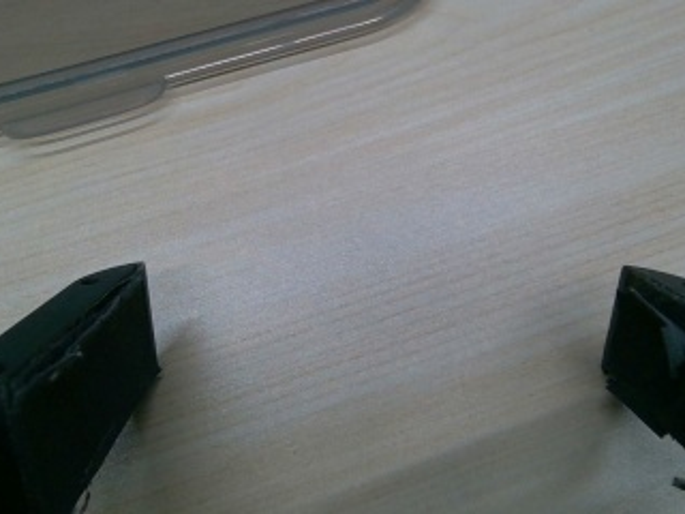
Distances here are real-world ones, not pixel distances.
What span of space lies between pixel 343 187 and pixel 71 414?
76mm

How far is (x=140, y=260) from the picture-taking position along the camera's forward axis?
10.8cm

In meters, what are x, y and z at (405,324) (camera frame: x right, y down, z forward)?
(0.014, 0.015, 0.101)

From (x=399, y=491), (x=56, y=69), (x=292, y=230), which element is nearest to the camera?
(x=399, y=491)

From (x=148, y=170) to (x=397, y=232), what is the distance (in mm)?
66

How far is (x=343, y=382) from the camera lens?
9.6 centimetres

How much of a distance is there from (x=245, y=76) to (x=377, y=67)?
0.126 ft

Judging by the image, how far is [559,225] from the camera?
0.112m

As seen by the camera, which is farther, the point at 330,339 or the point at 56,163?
the point at 56,163

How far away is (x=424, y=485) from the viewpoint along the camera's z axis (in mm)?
88

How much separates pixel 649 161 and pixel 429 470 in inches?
3.79

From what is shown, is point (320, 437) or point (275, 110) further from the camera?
point (275, 110)

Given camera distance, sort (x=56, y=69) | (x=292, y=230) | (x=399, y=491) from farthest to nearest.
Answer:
1. (x=56, y=69)
2. (x=292, y=230)
3. (x=399, y=491)

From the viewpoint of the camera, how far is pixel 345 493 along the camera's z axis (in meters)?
0.087

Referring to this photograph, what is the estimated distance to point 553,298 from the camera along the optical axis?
10.4 centimetres

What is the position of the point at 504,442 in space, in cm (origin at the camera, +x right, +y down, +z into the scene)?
(3.2, 3.6, 9.1)

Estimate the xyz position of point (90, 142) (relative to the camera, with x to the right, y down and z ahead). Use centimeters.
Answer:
(-6.8, -3.1, 12.3)

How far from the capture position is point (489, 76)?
134 mm

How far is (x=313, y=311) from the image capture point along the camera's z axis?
0.103 meters

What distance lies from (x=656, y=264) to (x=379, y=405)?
7.2cm

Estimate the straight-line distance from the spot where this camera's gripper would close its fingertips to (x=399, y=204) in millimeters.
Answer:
21

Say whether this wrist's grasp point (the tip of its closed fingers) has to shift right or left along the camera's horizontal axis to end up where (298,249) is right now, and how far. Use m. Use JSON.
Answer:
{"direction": "left", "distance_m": 0.018}

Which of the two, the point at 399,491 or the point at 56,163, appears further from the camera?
the point at 56,163

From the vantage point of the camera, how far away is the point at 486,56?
13.7 centimetres

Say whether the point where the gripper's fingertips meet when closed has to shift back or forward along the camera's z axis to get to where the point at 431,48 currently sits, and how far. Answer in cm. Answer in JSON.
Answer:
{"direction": "forward", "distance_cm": 2.5}

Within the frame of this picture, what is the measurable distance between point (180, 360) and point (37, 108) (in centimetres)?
8.3

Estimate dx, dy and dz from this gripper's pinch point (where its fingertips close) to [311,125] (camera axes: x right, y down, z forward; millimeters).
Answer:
(-16, -43, 12)
